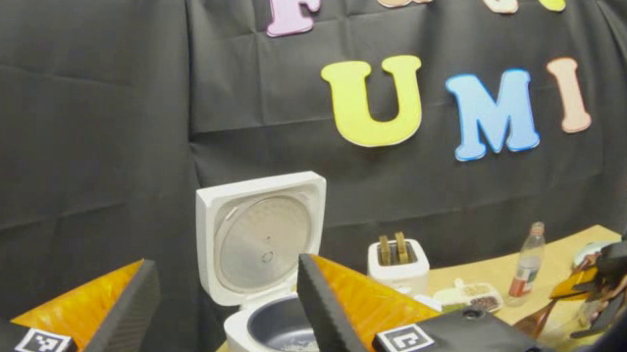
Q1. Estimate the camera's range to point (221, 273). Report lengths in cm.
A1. 50.3

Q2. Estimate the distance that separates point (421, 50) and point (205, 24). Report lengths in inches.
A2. 36.0

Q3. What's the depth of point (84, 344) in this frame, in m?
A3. 0.066

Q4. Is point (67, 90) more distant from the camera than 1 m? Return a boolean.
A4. false

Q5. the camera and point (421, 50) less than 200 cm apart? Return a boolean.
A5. true

